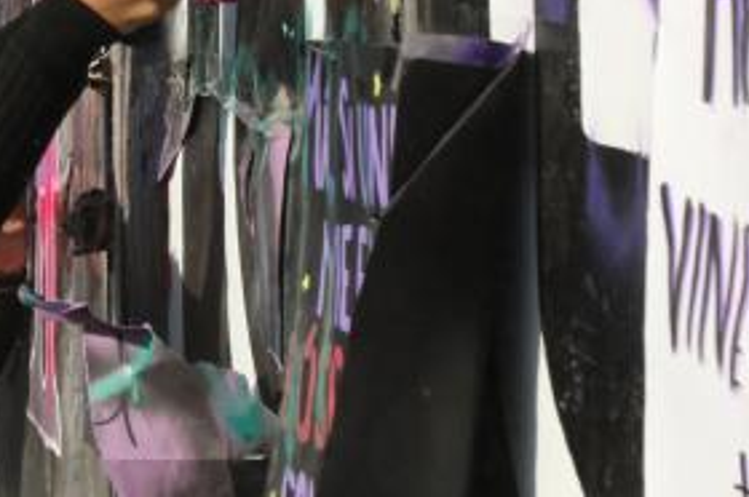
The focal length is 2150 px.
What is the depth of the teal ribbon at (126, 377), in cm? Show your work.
Endpoints: (89, 401), (155, 349)
Physical size ≈ 12.2 cm
Apparent size = √((155 − 89)² + (401 − 349)²) = 84 px
Distance from the camera = focal length × physical size ÷ apparent size = 2150 × 12.2 ÷ 84 = 312.3 cm
